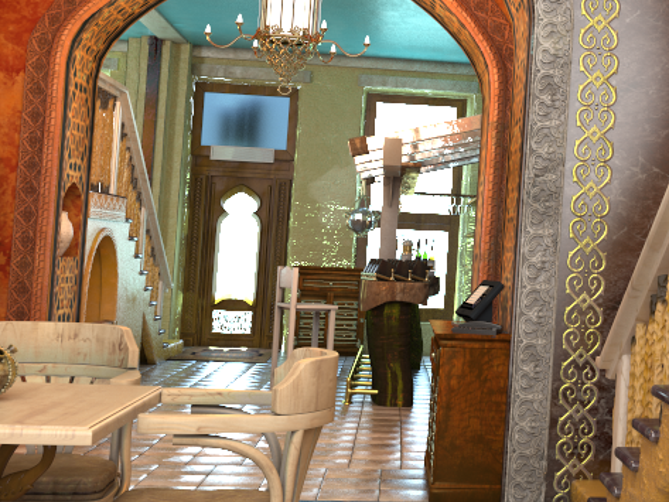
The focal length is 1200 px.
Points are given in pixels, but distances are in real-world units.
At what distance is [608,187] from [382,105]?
11352 millimetres

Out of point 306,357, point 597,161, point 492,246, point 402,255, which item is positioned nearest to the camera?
point 306,357

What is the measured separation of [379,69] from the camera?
18317 mm

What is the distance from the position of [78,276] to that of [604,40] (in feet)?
19.8

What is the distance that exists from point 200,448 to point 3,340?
172 inches

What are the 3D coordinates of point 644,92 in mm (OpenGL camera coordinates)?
(1894, 983, -7255)

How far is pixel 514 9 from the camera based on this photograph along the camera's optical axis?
8123mm

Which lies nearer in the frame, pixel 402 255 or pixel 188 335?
pixel 402 255

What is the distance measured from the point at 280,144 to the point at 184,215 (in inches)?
68.1

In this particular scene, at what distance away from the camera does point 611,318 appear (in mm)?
7263

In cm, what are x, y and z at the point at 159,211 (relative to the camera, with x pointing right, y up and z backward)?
(-241, 57, -1800)

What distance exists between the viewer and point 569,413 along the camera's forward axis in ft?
23.8

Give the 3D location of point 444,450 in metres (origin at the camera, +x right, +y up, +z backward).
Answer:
(0.71, -1.22, -7.40)

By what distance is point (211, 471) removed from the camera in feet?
27.7

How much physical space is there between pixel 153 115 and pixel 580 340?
457 inches

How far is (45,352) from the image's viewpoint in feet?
16.9

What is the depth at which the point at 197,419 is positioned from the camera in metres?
3.65

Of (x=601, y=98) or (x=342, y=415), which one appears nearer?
(x=601, y=98)

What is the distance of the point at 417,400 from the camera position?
495 inches

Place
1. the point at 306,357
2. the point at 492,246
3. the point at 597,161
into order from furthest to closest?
the point at 492,246
the point at 597,161
the point at 306,357

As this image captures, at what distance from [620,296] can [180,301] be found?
1203 centimetres

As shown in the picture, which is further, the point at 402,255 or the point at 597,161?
the point at 402,255

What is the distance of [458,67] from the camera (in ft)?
59.6
